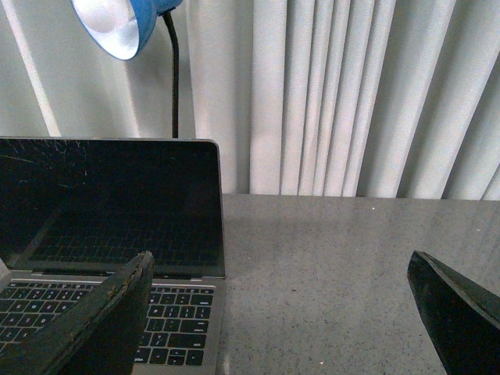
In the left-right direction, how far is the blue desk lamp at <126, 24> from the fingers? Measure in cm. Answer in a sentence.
Lining my fingers up with the blue desk lamp at <126, 24> takes a sideways move of 15.3 centimetres left.
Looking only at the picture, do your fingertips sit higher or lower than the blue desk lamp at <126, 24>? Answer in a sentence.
In the picture, the fingertips appear lower than the blue desk lamp at <126, 24>.
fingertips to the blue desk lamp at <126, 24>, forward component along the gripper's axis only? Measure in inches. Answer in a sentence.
Ignoring sideways offset, the blue desk lamp at <126, 24> is ahead of the fingertips along the tool axis by 13.0 inches.
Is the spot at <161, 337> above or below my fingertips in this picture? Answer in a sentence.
In the picture, the spot at <161, 337> is below the fingertips.
